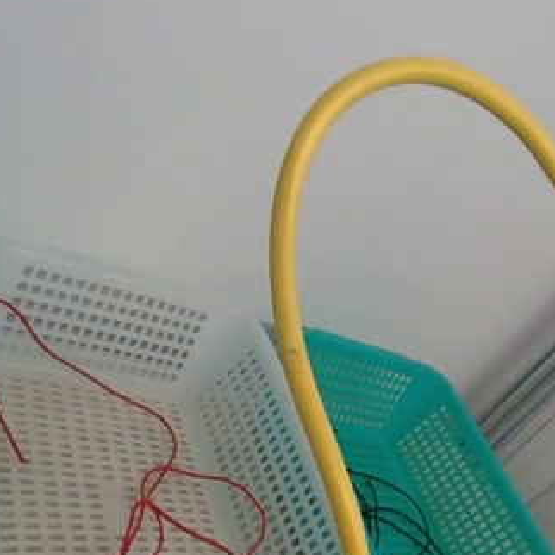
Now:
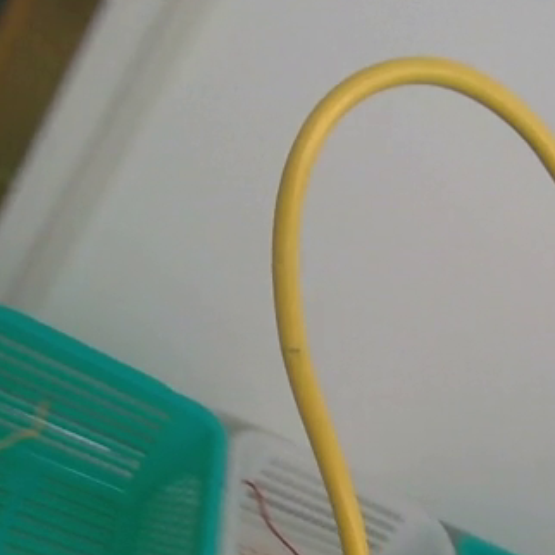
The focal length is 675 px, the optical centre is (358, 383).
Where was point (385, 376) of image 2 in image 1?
[148, 153]
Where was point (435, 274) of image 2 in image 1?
[173, 2]
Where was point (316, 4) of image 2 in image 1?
out of view
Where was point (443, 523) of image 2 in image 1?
[260, 321]
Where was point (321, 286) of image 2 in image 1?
[28, 36]
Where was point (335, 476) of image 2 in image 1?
moved
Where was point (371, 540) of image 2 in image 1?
[177, 348]
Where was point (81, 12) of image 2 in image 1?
out of view
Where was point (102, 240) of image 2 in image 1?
out of view
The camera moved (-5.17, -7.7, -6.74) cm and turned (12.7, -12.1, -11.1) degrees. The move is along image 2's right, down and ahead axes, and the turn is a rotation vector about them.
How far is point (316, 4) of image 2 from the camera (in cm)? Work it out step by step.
In image 1: out of view, so can't triangulate
Depth: about 49.7 cm
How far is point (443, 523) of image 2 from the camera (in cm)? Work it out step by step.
In image 1: (260, 321)
Lens distortion: small
With the camera's turn undone = (260, 321) rotated by (-12.7, 12.1, 11.1) degrees = (402, 467)
Shift in y = 467 - 523 = -56 px
Pixels from centre = 467 - 383 = 84 px
Depth = (focal length * move down - pixels from centre * move ahead) / shift = (675 * (-7.7) - 84 * (-6.74)) / (-56) = (-5197.5 - (-566.16)) / (-56) = -4631.34 / (-56) = 82.7 cm
